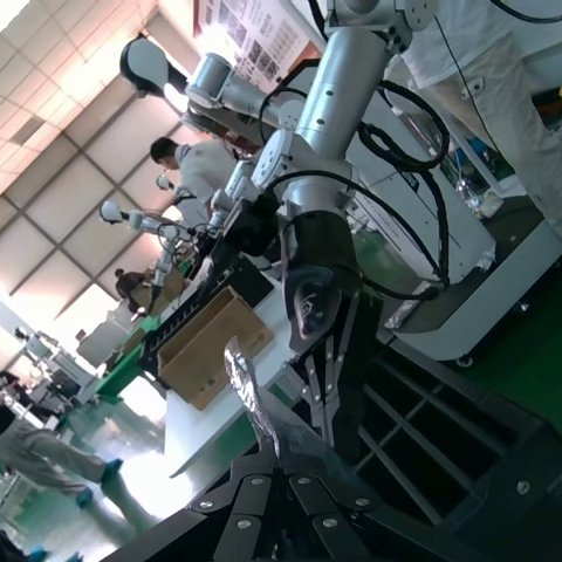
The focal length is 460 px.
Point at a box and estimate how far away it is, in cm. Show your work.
Location: (190, 360)
Endpoints: (172, 388), (251, 309)
Apparent span = sqrt((251 - 172)^2 + (388 - 309)^2) = 112 px
Physical span ≈ 30.3 cm
Depth = focal length * physical span / apparent span = 460 * 30.3 / 112 = 124.4 cm
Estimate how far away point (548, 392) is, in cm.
129.4
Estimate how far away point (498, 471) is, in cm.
31.6
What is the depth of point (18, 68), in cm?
482.2
